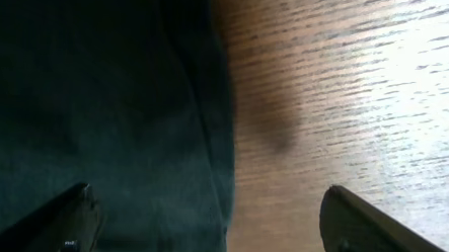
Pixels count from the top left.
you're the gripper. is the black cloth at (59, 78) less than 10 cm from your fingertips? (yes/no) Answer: yes
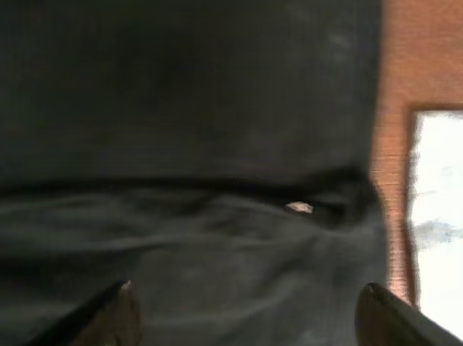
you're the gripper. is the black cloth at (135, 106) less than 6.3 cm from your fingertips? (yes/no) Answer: no
